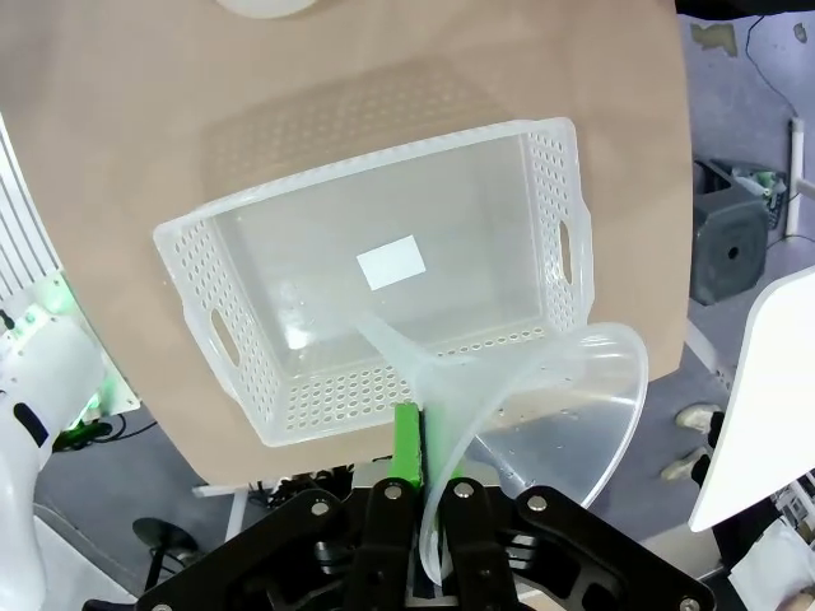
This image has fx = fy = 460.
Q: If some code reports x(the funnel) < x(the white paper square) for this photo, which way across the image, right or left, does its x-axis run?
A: left
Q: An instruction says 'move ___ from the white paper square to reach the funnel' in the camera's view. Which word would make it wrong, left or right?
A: left
